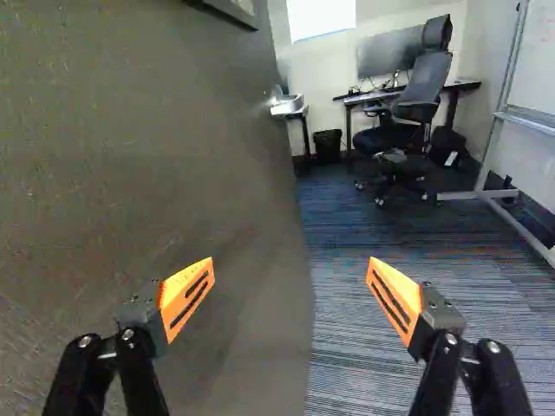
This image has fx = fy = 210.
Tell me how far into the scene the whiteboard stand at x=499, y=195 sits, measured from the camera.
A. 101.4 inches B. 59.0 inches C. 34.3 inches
B
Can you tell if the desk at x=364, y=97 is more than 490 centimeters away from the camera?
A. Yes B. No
B
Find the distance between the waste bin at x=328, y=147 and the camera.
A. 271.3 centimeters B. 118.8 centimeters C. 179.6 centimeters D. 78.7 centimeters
A
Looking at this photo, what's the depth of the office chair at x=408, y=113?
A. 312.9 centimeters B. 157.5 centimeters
B
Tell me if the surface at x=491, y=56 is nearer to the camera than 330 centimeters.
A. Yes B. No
A
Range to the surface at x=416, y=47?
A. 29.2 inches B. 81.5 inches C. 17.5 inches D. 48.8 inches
B
